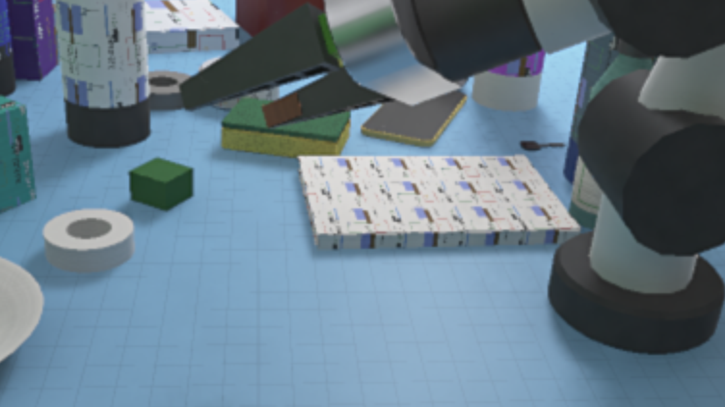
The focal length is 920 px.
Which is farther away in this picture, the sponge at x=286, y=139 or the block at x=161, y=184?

The sponge.

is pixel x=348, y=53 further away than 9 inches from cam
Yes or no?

Yes.

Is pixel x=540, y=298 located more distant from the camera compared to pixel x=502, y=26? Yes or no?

Yes.

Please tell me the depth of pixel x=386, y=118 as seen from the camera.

37 inches.

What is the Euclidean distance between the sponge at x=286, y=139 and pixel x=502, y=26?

16 inches.

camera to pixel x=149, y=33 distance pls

43 inches.

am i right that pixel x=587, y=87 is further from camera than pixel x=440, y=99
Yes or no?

No.

